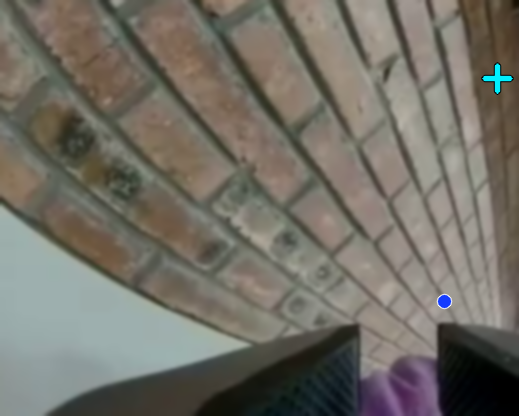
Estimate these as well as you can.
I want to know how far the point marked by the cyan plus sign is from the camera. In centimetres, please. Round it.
roughly 37 cm
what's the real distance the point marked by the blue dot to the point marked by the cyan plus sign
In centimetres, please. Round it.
roughly 61 cm
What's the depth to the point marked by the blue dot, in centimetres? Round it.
roughly 70 cm
